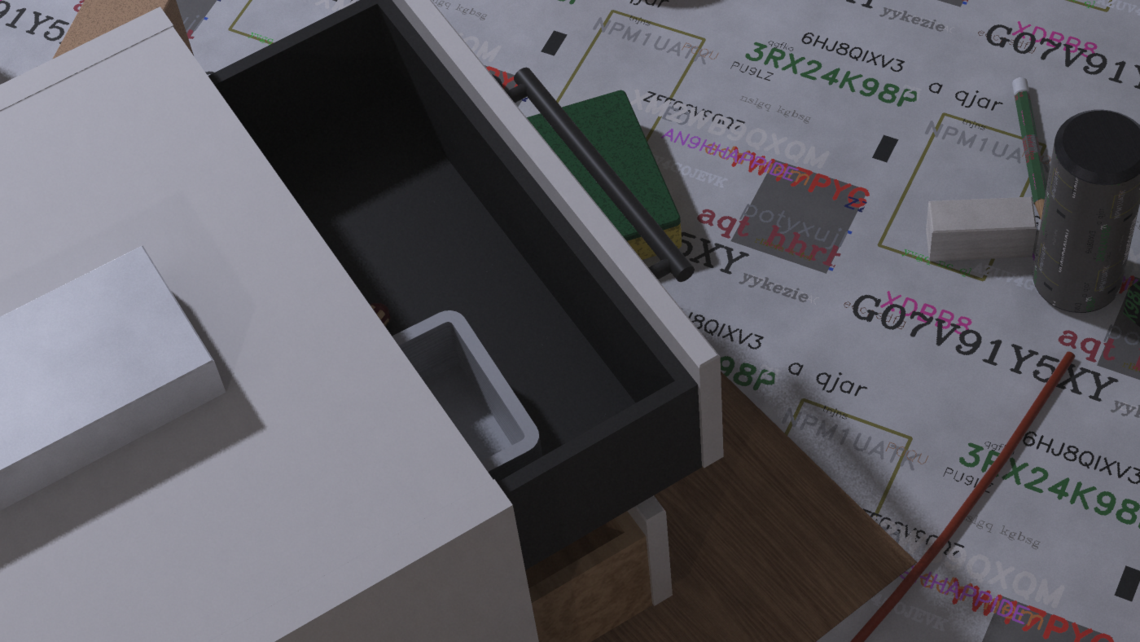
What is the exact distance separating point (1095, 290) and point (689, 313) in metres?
0.242

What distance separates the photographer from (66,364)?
3.417 ft

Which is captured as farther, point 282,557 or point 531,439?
point 531,439

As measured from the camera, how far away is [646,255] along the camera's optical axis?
1.386 metres

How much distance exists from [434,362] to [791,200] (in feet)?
1.070

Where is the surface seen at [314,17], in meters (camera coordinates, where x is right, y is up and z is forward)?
(-0.174, 0.206, 1.525)

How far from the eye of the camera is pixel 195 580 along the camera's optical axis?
3.296ft

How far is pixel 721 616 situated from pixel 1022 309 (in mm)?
274

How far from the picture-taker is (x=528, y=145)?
1.155m

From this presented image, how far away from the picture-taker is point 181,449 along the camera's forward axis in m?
1.044

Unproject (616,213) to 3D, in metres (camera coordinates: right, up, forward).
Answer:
(0.029, 0.066, 1.373)

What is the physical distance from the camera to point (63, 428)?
1.022 m

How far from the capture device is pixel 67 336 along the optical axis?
1050 millimetres

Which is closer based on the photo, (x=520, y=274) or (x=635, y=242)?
(x=520, y=274)

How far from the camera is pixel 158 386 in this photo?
1.031 metres

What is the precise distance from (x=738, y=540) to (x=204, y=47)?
0.522 m

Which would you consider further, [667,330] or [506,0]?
[506,0]
